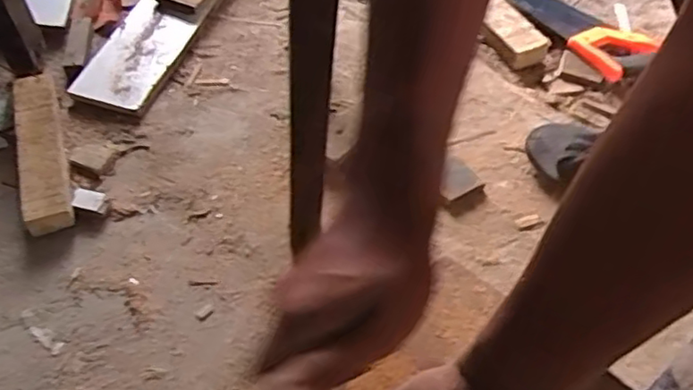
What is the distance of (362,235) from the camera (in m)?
0.31

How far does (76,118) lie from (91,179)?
0.338ft

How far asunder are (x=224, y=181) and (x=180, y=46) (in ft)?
0.89

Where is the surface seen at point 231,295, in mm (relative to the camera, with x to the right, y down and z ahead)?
(-135, 117, 703)

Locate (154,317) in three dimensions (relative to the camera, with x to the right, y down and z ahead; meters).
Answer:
(-0.220, 0.140, 0.680)

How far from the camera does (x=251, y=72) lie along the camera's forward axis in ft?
3.10

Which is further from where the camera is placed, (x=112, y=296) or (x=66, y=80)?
(x=66, y=80)

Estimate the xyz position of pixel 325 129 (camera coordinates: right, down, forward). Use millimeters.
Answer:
(-21, -61, 582)

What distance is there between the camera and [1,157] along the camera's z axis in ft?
2.67

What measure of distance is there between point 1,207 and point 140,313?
26.2 cm

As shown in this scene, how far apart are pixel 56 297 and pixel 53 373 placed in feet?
0.31

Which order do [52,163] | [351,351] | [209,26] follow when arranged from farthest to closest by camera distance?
[209,26] → [52,163] → [351,351]

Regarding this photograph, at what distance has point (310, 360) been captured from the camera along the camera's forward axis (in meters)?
0.30

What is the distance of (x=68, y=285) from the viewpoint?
2.280 feet

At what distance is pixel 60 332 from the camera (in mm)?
659

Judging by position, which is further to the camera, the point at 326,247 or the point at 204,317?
the point at 204,317

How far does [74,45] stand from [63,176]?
0.887 ft

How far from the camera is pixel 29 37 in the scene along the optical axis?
2.854ft

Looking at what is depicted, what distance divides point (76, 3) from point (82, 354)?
2.066 feet

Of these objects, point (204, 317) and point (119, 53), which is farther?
point (119, 53)

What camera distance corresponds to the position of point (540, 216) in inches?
31.35

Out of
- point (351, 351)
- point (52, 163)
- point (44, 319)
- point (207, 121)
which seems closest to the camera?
point (351, 351)

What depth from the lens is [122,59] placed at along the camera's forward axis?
91.8 cm
